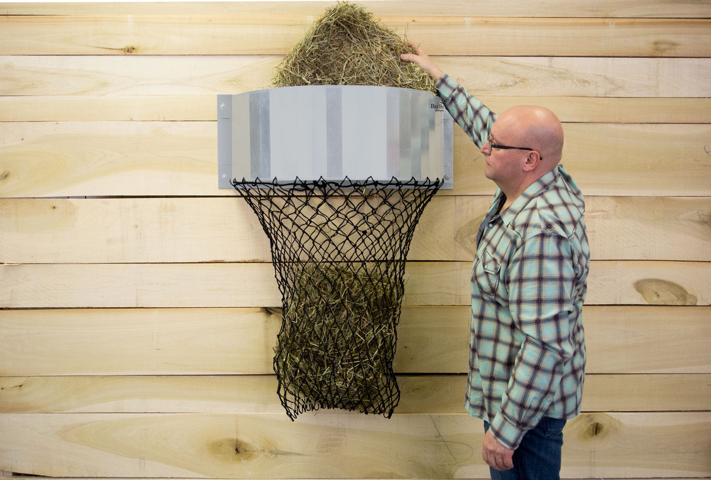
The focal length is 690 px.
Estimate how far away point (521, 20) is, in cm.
242.0
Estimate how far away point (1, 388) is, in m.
2.482
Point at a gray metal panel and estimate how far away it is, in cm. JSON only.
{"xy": [335, 135], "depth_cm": 201.3}
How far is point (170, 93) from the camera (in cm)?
241.9
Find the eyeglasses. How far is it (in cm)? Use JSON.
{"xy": [509, 148], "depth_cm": 187.6}
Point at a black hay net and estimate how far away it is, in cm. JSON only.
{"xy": [338, 285], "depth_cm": 223.0}
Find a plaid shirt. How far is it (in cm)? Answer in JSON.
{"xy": [525, 297], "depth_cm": 174.4}
